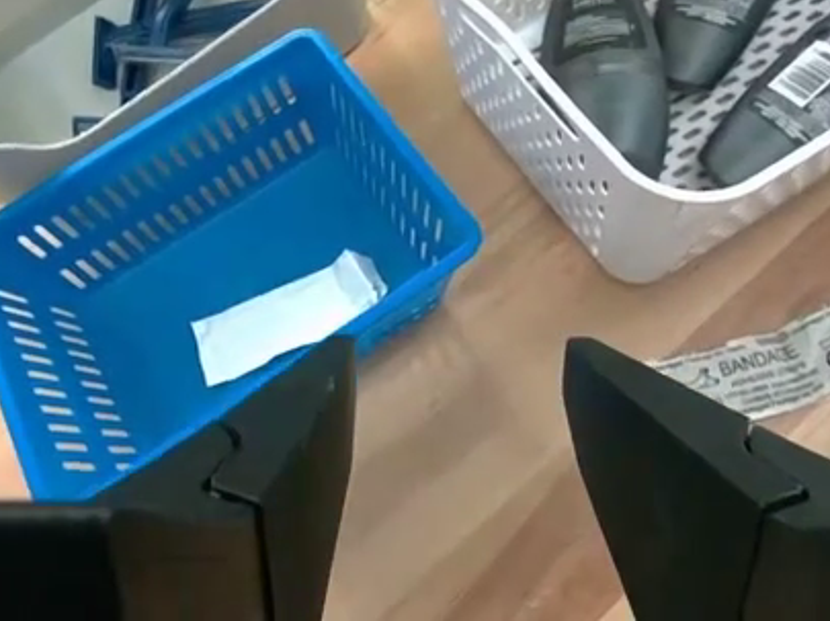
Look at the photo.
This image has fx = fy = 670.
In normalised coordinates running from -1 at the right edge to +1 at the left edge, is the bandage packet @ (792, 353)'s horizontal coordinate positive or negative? negative
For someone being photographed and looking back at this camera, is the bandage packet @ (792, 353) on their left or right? left
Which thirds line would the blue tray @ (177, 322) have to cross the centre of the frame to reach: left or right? right
